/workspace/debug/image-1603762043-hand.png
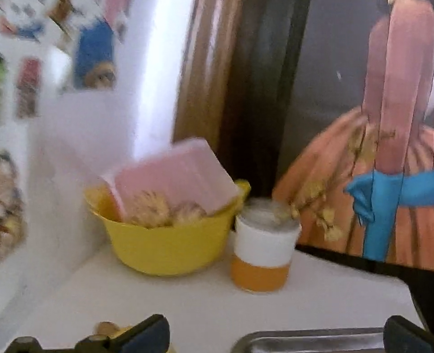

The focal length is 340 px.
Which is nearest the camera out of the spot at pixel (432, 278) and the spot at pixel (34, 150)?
The spot at pixel (34, 150)
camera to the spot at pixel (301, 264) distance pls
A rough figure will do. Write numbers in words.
Fifty centimetres
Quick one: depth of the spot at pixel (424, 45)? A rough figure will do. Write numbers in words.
Sixty centimetres
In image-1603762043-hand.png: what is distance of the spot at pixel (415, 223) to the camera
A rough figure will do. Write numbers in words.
Sixty-eight centimetres
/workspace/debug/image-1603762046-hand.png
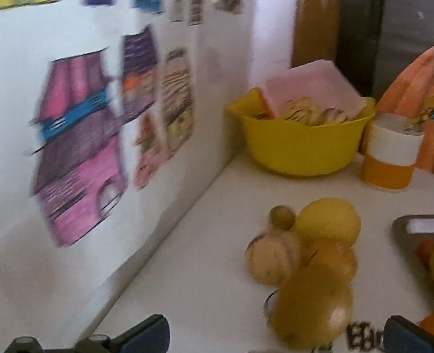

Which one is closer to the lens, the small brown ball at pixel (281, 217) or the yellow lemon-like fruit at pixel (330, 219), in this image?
The yellow lemon-like fruit
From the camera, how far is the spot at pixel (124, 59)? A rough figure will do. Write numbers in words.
Twenty-one centimetres
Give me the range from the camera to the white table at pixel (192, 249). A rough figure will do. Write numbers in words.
Thirty-two centimetres
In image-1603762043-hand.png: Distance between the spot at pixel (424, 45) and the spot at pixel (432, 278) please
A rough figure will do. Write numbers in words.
Fifty-eight centimetres
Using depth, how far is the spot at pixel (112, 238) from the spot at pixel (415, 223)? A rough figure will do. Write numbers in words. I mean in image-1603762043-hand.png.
Sixty-six centimetres
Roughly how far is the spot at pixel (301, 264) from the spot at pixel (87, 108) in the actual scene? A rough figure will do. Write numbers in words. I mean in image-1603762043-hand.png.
Thirty-nine centimetres
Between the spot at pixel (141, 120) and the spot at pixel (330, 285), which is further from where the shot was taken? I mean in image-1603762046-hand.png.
The spot at pixel (141, 120)
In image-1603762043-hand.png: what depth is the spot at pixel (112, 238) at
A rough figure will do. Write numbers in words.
Forty centimetres
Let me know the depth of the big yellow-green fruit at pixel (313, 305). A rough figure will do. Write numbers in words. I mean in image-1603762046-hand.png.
Twenty centimetres
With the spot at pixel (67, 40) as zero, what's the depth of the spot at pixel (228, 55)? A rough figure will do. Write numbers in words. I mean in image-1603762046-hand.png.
Twenty-nine centimetres
